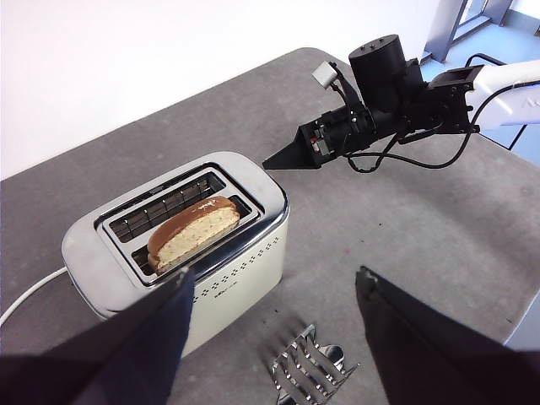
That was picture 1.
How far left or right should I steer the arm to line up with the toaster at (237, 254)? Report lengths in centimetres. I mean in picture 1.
4 cm left.
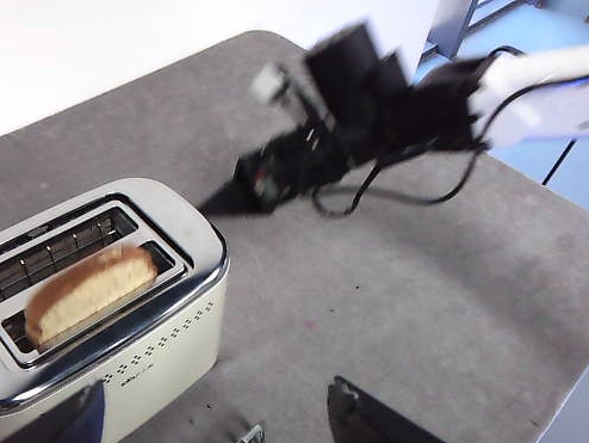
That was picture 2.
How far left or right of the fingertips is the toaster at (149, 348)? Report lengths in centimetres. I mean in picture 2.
5 cm left.
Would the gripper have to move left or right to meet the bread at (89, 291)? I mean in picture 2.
Left.
